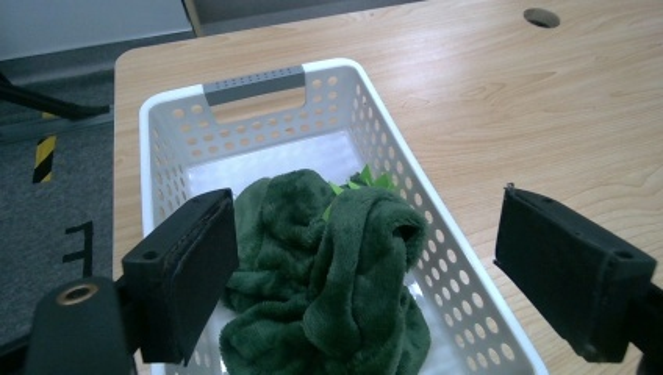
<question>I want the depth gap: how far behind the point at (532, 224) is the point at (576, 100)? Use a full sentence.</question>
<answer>Measured from the camera, the point at (576, 100) sits behind the point at (532, 224) by 288 mm.</answer>
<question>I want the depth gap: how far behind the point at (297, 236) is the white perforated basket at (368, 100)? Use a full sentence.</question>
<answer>Measured from the camera, the white perforated basket at (368, 100) sits behind the point at (297, 236) by 61 mm.</answer>
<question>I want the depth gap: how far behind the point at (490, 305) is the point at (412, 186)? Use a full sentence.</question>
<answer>Measured from the camera, the point at (412, 186) sits behind the point at (490, 305) by 48 mm.</answer>
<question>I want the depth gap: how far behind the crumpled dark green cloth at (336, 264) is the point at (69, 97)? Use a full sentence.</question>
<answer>Measured from the camera, the point at (69, 97) sits behind the crumpled dark green cloth at (336, 264) by 998 mm.</answer>
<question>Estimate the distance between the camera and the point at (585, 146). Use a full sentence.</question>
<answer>The point at (585, 146) has a depth from the camera of 336 mm.</answer>
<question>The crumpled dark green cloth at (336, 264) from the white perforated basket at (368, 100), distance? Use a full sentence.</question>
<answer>The crumpled dark green cloth at (336, 264) and the white perforated basket at (368, 100) are 149 mm apart.</answer>
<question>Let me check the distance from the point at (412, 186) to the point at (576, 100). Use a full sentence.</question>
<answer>The vector from the point at (412, 186) to the point at (576, 100) has a length of 276 mm.</answer>
